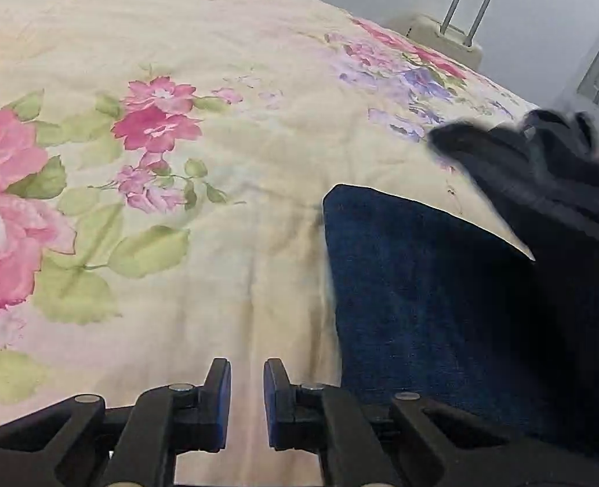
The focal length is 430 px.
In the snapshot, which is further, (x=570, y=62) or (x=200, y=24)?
(x=570, y=62)

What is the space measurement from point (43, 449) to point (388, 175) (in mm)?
408

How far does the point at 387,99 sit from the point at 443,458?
0.577 meters

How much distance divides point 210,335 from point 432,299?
161mm

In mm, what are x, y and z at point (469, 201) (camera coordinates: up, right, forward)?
(49, 194, 462)

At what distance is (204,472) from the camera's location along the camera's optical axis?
0.188 metres

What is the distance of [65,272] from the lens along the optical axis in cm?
23.1

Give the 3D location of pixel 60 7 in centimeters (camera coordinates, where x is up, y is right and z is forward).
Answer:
(35.8, -34.0, 49.8)

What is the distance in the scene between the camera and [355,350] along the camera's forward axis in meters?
0.254

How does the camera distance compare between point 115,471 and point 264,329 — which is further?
point 264,329

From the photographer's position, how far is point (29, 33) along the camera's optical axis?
0.418 m

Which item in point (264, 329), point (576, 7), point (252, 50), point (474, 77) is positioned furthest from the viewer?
point (576, 7)

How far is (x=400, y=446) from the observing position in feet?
0.273

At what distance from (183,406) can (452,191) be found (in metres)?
0.430

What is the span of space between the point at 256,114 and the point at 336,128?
0.093 meters

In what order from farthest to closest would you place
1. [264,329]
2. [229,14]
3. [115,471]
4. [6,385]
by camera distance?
[229,14] → [264,329] → [6,385] → [115,471]

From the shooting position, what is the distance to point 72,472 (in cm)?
6.2

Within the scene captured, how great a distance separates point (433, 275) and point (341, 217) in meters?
0.084

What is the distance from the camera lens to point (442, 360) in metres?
0.262

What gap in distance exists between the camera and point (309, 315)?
279 millimetres

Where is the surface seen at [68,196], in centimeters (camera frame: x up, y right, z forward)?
(3.5, -16.1, 27.2)

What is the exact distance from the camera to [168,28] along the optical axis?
52.4 centimetres
